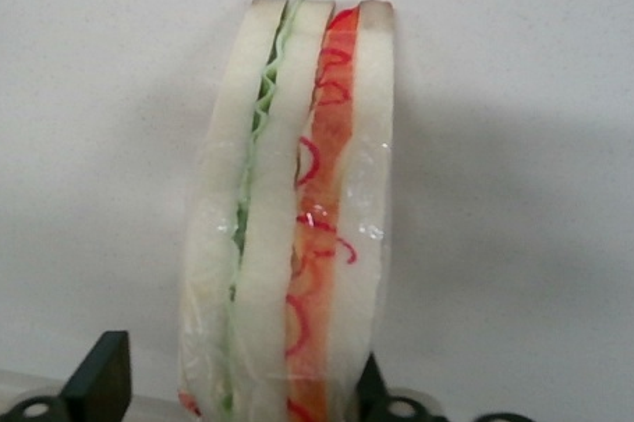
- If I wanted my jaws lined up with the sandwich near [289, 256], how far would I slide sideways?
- Probably 1.4cm right.
